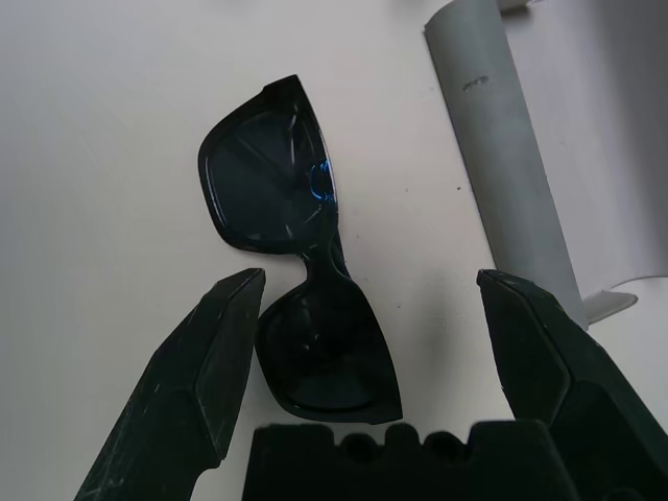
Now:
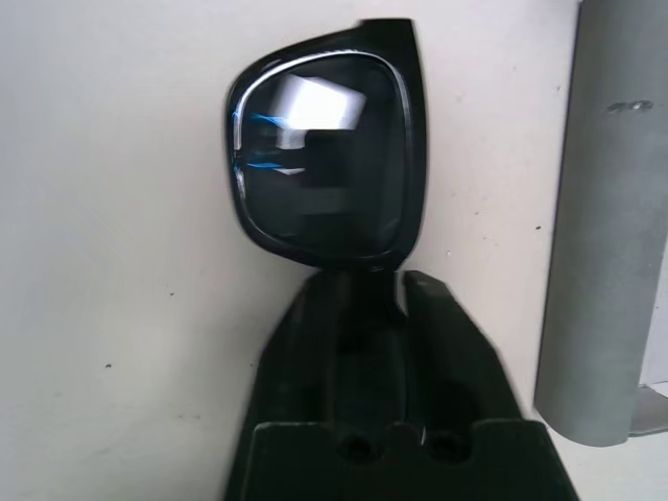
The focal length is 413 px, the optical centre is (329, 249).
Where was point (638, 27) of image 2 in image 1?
[458, 35]
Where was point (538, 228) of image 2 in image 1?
[458, 188]
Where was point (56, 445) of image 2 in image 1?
hidden
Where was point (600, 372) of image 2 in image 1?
[542, 276]
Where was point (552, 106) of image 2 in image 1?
[431, 101]
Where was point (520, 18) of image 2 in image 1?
[384, 52]
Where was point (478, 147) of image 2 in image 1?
[388, 142]
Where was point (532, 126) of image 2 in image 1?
[422, 118]
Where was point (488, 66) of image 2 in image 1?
[374, 88]
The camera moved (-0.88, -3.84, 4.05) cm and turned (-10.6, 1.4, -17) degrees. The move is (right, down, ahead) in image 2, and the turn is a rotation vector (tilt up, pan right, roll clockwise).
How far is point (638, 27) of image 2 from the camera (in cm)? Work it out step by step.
In image 1: (458, 35)
Lens distortion: small
Corrected for the turn = (458, 35) rotated by (10.6, -1.4, 17) degrees = (536, -16)
Shift in x = 536 - 638 = -102 px
Pixels from centre = 536 - 329 = 207 px
Depth = (focal length · move right - pixels from centre · move ahead) / shift = (413 · (-0.88) - 207 · 4.05) / (-102) = (-363.44 - 838.35) / (-102) = -1201.79 / (-102) = 11.8 cm
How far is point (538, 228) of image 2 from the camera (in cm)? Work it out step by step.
In image 1: (458, 188)
Lens distortion: small
Corrected for the turn = (458, 188) rotated by (10.6, -1.4, 17) degrees = (476, 150)
Shift in y = 150 - 228 = -78 px
Pixels from centre = 150 - 249 = -99 px
Depth = (focal length · move down - pixels from centre · move ahead) / shift = (413 · (-3.84) - (-99) · 4.05) / (-78) = (-1585.92 - (-400.95)) / (-78) = -1184.97 / (-78) = 15.2 cm
